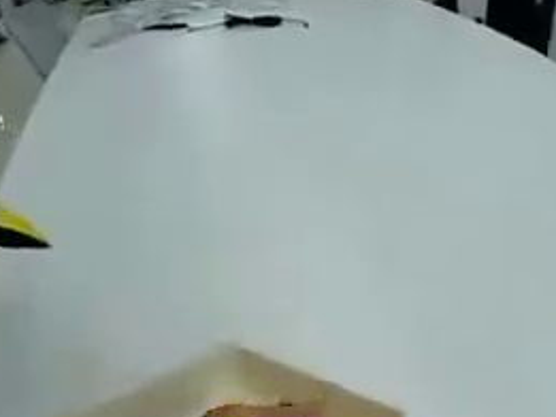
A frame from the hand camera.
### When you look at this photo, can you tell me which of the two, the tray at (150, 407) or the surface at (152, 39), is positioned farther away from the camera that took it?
the surface at (152, 39)

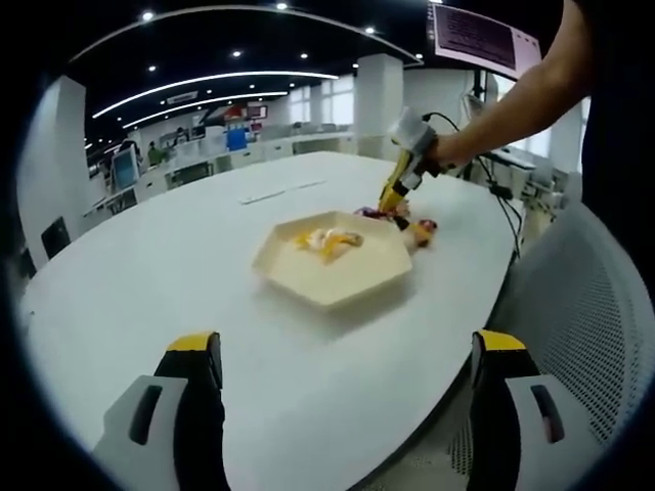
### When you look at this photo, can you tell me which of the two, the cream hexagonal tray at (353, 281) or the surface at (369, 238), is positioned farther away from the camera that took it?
the surface at (369, 238)

